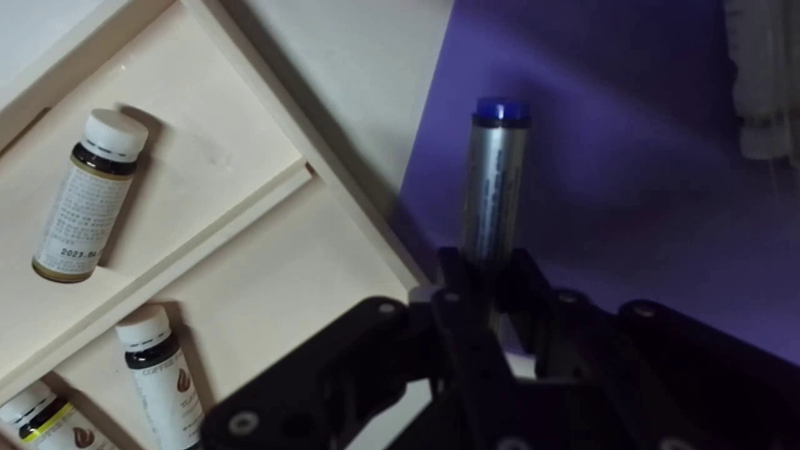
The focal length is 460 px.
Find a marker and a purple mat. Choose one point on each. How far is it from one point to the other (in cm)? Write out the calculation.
Marker: at (494, 180), depth: about 15.2 cm
Purple mat: at (600, 212), depth: about 22.2 cm
Difference in the image plane: about 6.6 cm
Depth difference = 22.2 - 15.2 = 7.0 cm
Straight-line distance = sqrt(difference in the image plane^2 + depth difference^2) = sqrt(6.6^2 + 7.0^2) = 9.6 cm
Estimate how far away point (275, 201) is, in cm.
20.9
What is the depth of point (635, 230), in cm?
22.6
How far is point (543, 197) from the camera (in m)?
0.22
